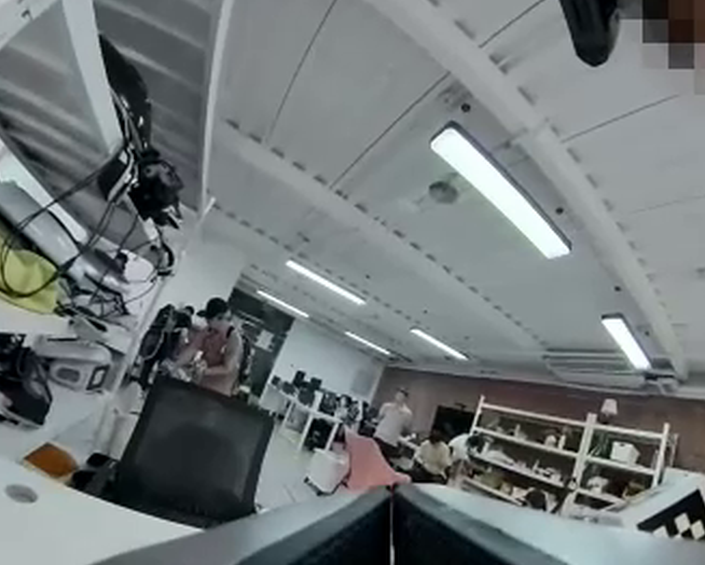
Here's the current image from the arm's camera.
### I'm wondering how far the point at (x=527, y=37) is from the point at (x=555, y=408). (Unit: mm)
about 4567 mm

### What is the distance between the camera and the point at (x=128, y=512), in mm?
about 494 mm

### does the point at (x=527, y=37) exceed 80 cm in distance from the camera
yes

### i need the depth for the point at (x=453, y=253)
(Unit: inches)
about 132.3 in

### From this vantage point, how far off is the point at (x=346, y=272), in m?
about 4.731 m

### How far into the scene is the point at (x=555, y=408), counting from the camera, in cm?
about 395.3 cm

